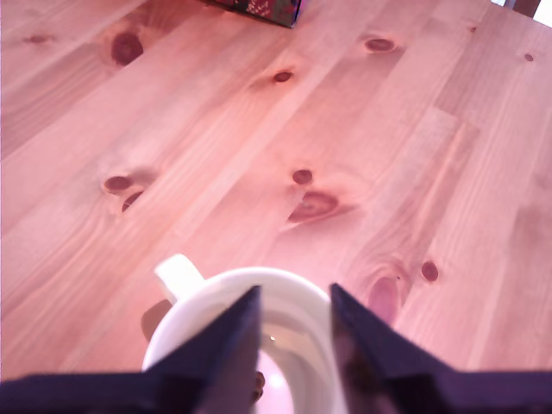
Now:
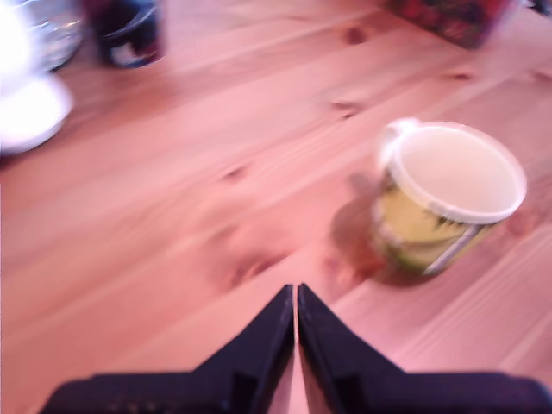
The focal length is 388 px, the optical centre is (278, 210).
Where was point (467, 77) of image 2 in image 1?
[290, 73]
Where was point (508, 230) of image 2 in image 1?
hidden
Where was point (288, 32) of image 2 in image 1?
[22, 70]
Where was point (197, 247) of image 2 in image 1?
out of view
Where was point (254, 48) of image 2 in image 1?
out of view
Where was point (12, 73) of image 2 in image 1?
out of view
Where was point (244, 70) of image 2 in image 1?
out of view
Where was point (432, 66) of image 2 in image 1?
[241, 70]
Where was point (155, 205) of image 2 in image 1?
out of view
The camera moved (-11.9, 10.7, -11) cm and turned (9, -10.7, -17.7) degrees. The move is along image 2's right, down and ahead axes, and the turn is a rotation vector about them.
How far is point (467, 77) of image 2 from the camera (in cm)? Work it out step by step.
Match in image 1: (290, 73)
Lens distortion: small
Without the rotation = (290, 73) rotated by (-9, 10.7, 17.7) degrees = (393, 155)
Parallax in y = 155 - 77 = 78 px
Pixels from centre = 155 - 210 = -55 px
Depth = (focal length * move down - pixels from centre * move ahead) / parallax = (388 * 10.7 - (-55) * (-11)) / 78 = (4151.6 - 605) / 78 = 3546.6 / 78 = 45.5 cm
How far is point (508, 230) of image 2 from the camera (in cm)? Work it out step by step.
Match in image 1: hidden, so can't triangulate
Estimated depth: about 32.1 cm
